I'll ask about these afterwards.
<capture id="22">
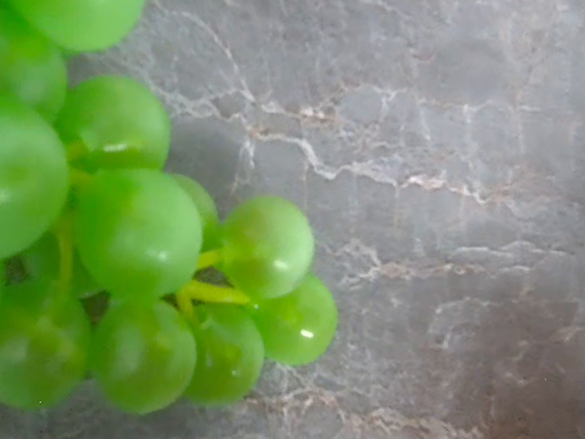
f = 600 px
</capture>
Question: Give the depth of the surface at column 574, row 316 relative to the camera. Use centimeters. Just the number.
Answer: 19.5

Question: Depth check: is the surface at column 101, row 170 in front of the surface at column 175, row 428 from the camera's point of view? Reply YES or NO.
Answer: YES

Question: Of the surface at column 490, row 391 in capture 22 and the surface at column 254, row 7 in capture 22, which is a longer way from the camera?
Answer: surface at column 490, row 391 in capture 22

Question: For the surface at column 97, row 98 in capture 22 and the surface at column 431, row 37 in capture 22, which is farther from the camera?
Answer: surface at column 431, row 37 in capture 22

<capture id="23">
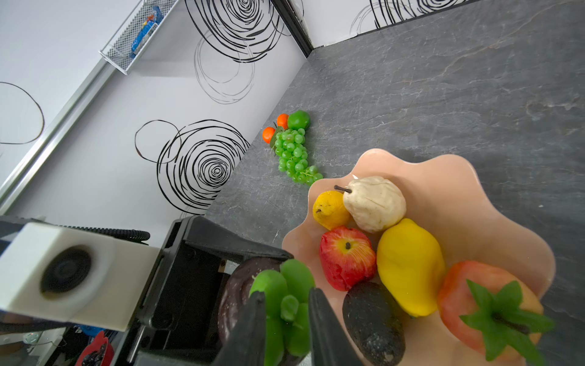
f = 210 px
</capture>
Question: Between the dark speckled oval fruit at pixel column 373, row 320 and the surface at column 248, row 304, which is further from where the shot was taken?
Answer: dark speckled oval fruit at pixel column 373, row 320

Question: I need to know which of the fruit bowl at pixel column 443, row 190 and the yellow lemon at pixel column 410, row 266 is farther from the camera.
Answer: fruit bowl

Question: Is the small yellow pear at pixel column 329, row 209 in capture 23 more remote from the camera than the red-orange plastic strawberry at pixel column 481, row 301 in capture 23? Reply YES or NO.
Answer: YES

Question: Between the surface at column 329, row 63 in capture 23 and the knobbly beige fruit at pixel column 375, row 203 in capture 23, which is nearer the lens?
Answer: knobbly beige fruit at pixel column 375, row 203 in capture 23

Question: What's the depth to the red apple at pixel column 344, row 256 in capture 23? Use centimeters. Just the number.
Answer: 23.2

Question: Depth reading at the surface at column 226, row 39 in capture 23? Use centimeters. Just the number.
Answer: 63.3

